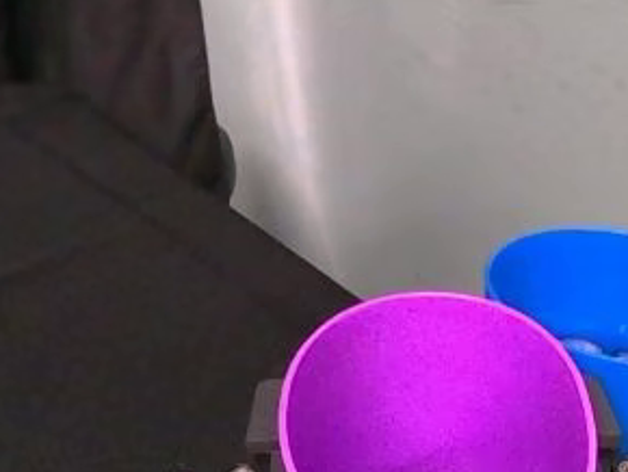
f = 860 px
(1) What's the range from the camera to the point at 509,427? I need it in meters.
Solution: 0.166 m
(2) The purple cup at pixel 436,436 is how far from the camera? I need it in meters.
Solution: 0.175 m
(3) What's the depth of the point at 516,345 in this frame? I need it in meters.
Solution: 0.160 m
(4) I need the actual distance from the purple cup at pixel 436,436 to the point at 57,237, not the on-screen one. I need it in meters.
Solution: 0.454 m
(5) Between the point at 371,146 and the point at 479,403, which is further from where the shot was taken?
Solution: the point at 371,146
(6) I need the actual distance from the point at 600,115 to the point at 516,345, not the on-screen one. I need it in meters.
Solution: 0.533 m
